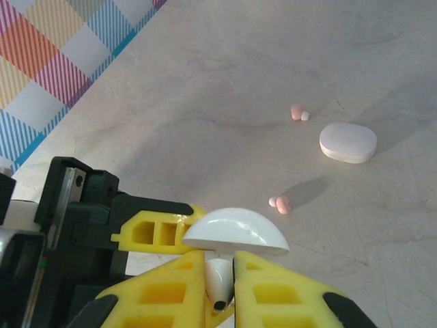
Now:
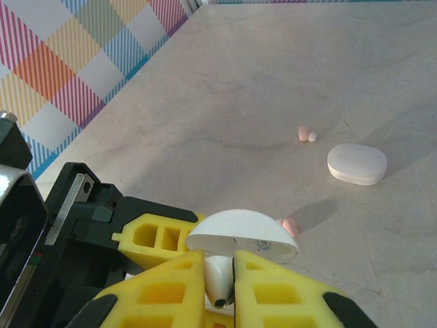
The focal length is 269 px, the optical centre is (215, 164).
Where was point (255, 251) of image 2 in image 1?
moved
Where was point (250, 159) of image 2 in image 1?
[243, 138]
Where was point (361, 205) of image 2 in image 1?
[351, 182]
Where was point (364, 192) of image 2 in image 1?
[354, 170]
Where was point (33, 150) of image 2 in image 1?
[19, 131]
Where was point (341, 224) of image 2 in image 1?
[331, 201]
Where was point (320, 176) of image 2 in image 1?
[312, 155]
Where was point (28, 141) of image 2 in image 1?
[13, 121]
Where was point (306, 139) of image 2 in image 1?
[298, 118]
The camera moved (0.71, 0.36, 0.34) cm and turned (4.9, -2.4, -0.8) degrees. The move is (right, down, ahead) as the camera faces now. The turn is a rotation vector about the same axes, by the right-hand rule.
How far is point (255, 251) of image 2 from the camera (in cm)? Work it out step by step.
Same point in image 1: it moved, so can't triangulate
Depth by eye ~ 11.2 cm
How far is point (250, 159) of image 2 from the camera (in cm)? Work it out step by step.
Same point in image 1: (243, 138)
Lens distortion: small
With the camera's turn undone = (243, 138) rotated by (-4.9, 2.4, 0.8) degrees = (255, 161)
Disparity in x = 255 - 250 = 5 px, too small to triangulate
Depth by eye ~ 38.0 cm
